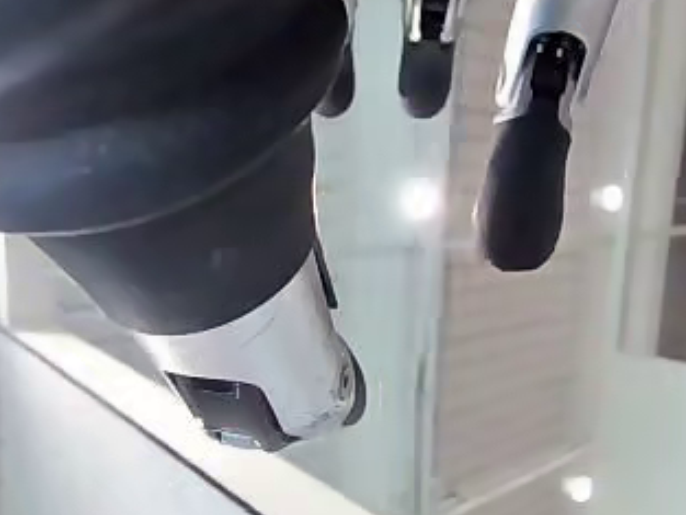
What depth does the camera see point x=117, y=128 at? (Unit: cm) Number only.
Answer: 5.8
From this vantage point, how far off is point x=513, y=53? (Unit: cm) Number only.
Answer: 14.3
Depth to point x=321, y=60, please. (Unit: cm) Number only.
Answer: 6.8
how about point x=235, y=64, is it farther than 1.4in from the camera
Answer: Yep.
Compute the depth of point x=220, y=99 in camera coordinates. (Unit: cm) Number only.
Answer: 6.1
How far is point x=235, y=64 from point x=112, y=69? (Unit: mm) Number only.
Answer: 12
